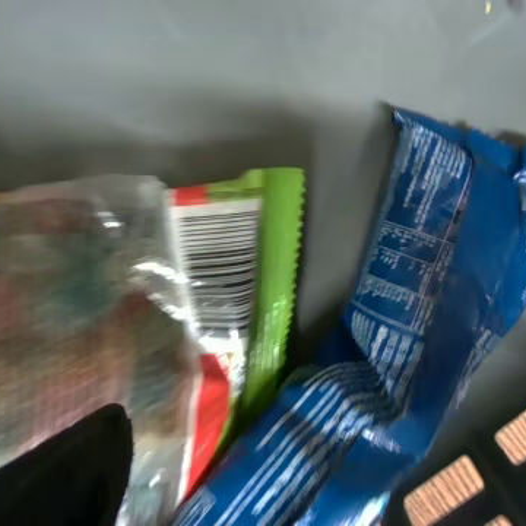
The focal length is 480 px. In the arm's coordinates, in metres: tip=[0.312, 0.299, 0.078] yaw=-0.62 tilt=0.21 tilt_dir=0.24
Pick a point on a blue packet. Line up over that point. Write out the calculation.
Blue packet: at (456, 272)
Where the gripper would land: (308, 337)
Error right in the image ≈ 0.034 m
Error up in the image ≈ 0.024 m
Image right, in the arm's axes = (cos(yaw), sin(yaw)) = (cos(-0.62), sin(-0.62)) = (0.814, -0.581)
Image up, in the arm's axes = (-sin(yaw), cos(yaw)) = (0.581, 0.814)
Move = error right × image right + error up × image up = 0.034 × (0.814, -0.581) + 0.024 × (0.581, 0.814) = (0.042, 0.000) m
Goal = tip + move = (0.312, 0.299) + (0.042, 0.000) = (0.354, 0.299) m
Length of the move = √(0.042² + 0.000²) = 0.042 m
Lined up before moving (within 0.02 m)? 0.042 ≥ 0.02, so no
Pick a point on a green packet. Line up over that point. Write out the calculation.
Green packet: at (238, 214)
Where the gripper would land: (308, 337)
Error right in the image ≈ -0.017 m
Error up in the image ≈ 0.038 m
Image right, in the arm's axes = (cos(yaw), sin(yaw)) = (cos(-0.62), sin(-0.62)) = (0.814, -0.581)
Image up, in the arm's axes = (-sin(yaw), cos(yaw)) = (0.581, 0.814)
Move = error right × image right + error up × image up = -0.017 × (0.814, -0.581) + 0.038 × (0.581, 0.814) = (0.008, 0.041) m
Goal = tip + move = (0.312, 0.299) + (0.008, 0.041) = (0.320, 0.340) m
Length of the move = √(0.008² + 0.041²) = 0.042 m
Lined up before moving (within 0.02 m)? 0.042 ≥ 0.02, so no
